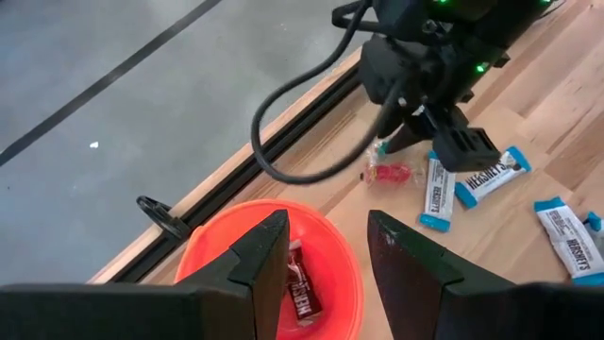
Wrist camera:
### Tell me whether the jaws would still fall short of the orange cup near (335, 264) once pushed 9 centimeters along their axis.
yes

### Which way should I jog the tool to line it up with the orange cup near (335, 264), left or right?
right

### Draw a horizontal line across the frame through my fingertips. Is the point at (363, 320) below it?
yes

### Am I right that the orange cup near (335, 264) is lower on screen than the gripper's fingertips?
yes

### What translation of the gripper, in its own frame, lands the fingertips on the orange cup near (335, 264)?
right 1.5 centimeters, down 9.9 centimeters, forward 11.0 centimeters

